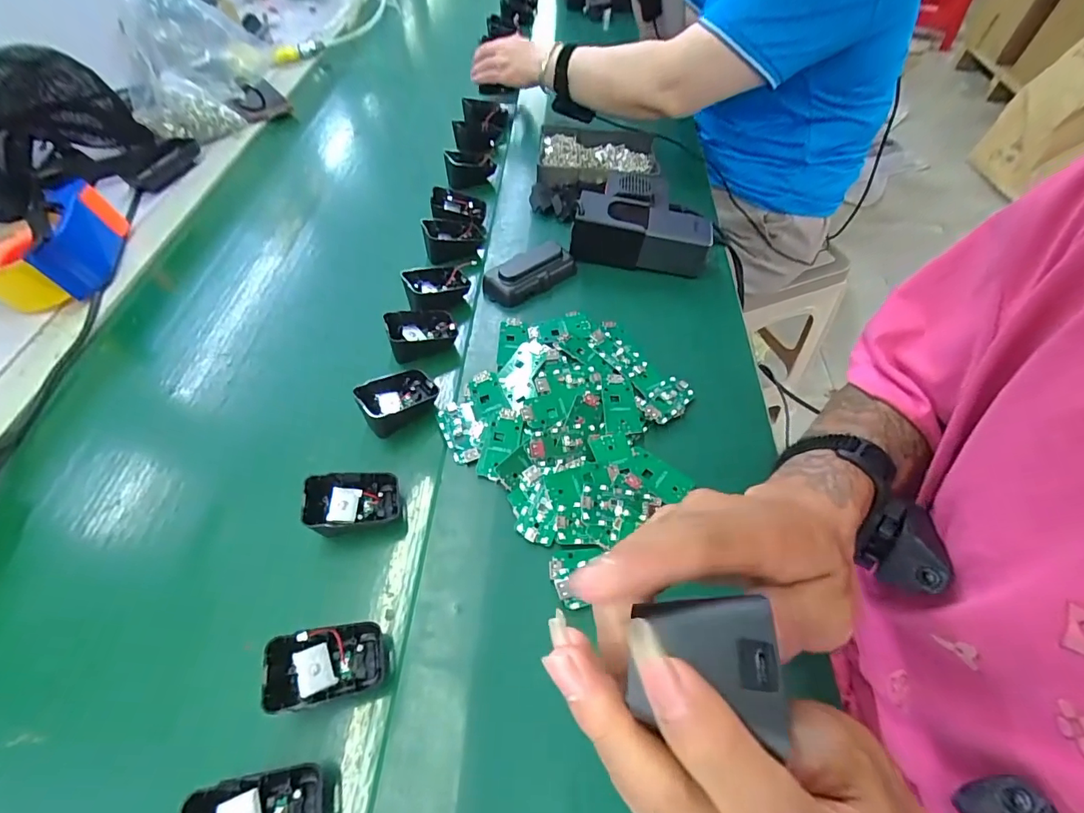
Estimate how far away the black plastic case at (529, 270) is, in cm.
53.7
